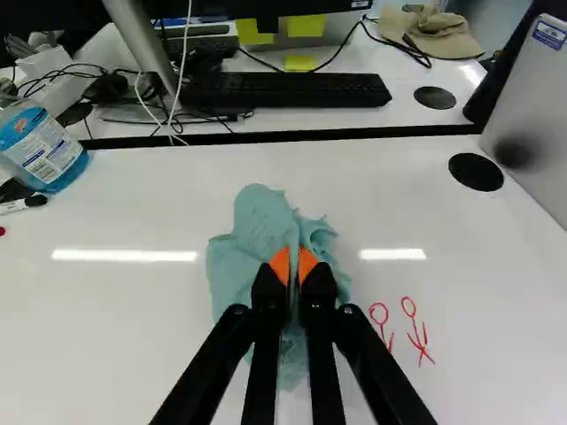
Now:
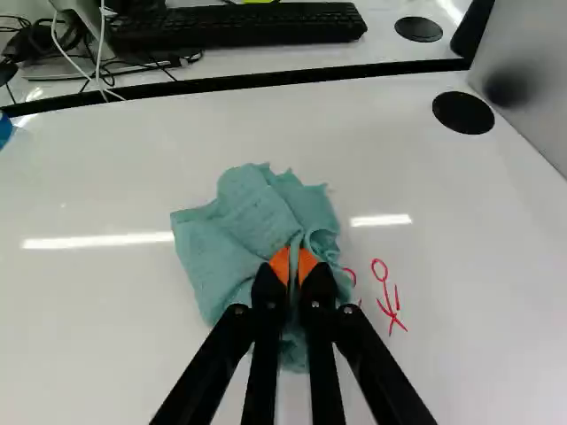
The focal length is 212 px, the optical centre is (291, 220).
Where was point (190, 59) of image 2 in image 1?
[244, 116]
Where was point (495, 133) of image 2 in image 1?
[505, 190]
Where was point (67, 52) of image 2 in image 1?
[145, 102]
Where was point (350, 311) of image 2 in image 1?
on the gripper
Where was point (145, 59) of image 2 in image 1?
[208, 113]
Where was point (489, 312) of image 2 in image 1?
[505, 351]
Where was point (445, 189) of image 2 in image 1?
[463, 238]
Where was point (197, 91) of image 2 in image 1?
[248, 141]
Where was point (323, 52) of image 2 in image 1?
[354, 115]
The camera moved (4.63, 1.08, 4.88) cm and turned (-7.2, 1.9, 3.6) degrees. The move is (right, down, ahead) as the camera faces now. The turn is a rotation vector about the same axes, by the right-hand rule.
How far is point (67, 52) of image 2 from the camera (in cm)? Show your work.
Same point in image 1: (145, 102)
Lens distortion: too large to triangulate
Depth ≈ 34.8 cm
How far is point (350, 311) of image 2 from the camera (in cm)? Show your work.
Same point in image 1: it moves with the camera, so can't triangulate
Depth ≈ 12.3 cm
